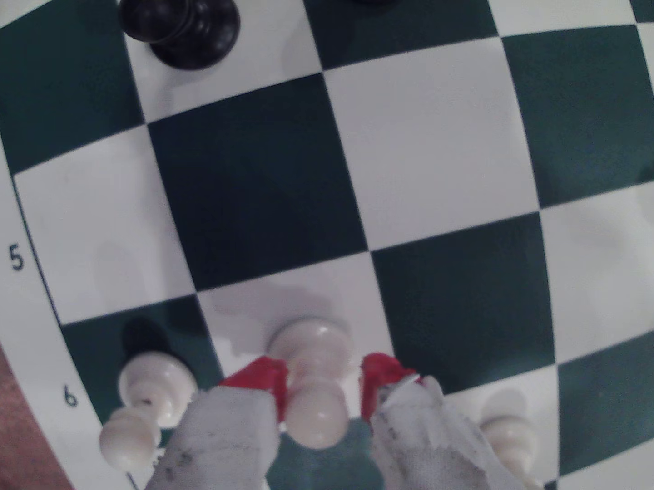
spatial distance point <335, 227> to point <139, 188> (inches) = 1.6
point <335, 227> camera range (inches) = 4.3
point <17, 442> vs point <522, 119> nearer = point <522, 119>
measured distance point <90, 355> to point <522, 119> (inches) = 4.2
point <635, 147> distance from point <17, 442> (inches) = 6.9
